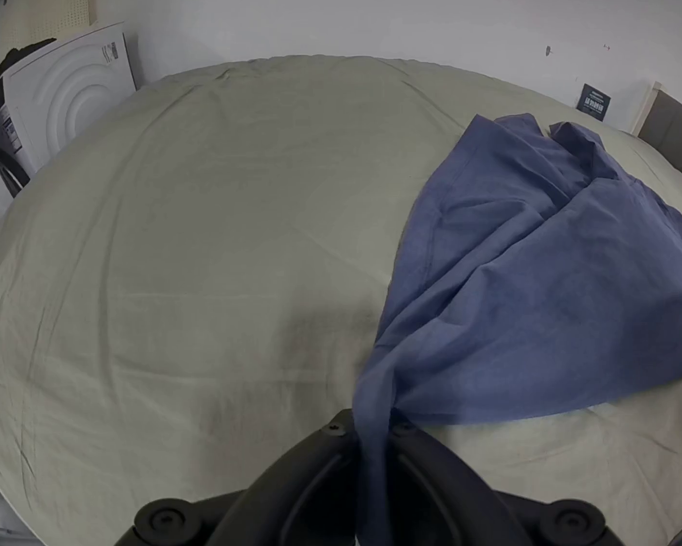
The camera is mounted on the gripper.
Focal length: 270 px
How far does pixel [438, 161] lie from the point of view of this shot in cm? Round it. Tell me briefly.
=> Looks like 24 cm.
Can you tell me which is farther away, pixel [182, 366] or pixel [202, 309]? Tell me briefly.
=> Pixel [202, 309].
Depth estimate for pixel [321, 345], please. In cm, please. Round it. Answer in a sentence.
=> It's roughly 13 cm from the lens.
